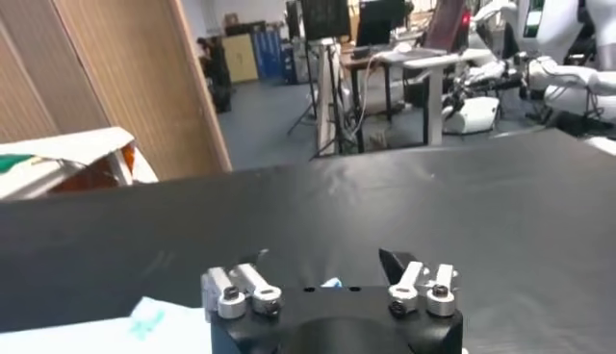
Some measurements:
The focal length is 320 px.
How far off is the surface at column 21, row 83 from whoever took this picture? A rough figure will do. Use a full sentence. Relative to the camera, the surface at column 21, row 83 sits at a depth of 185 cm.
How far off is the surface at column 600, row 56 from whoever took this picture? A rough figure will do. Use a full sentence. Relative to the camera, the surface at column 600, row 56 sits at a depth of 128 cm.
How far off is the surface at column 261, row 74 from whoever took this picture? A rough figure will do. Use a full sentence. Relative to the camera, the surface at column 261, row 74 sits at a depth of 643 cm.
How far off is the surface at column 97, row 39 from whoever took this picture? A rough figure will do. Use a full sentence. Relative to the camera, the surface at column 97, row 39 sits at a depth of 159 cm.
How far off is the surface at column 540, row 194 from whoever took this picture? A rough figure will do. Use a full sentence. Relative to the camera, the surface at column 540, row 194 sits at a depth of 38 cm.
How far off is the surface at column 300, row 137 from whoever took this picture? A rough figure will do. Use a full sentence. Relative to the camera, the surface at column 300, row 137 sits at a depth of 338 cm.
